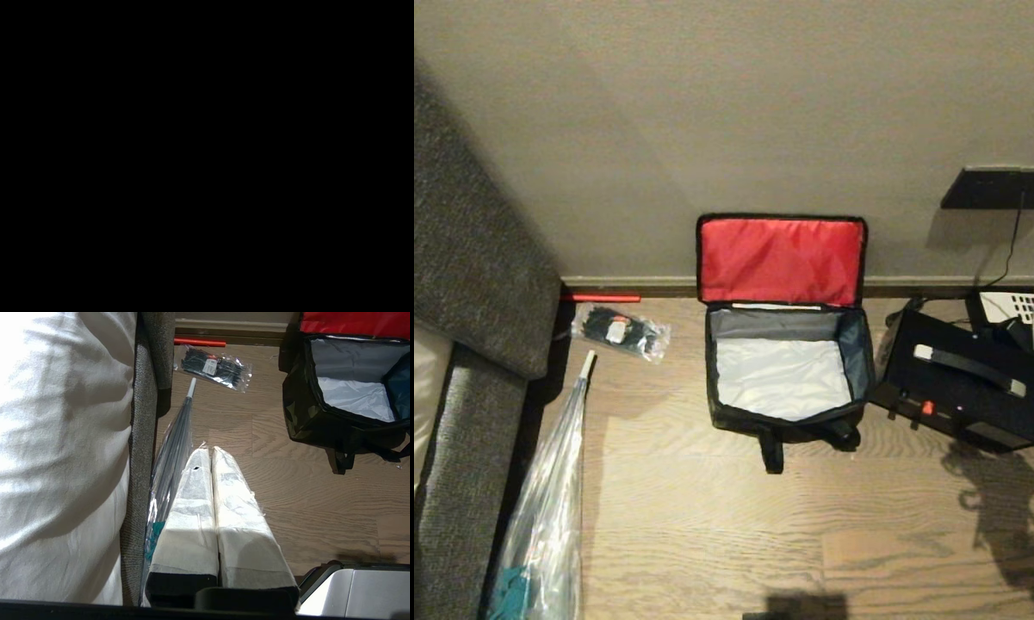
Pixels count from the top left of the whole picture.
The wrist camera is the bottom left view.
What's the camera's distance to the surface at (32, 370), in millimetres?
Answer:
189mm
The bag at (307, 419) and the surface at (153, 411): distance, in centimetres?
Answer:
38.2cm
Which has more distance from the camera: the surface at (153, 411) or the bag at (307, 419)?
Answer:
the bag at (307, 419)
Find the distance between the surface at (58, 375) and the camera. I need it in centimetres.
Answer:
20.8cm
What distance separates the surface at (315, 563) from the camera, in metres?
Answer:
0.699m
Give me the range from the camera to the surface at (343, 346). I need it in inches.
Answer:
28.7in
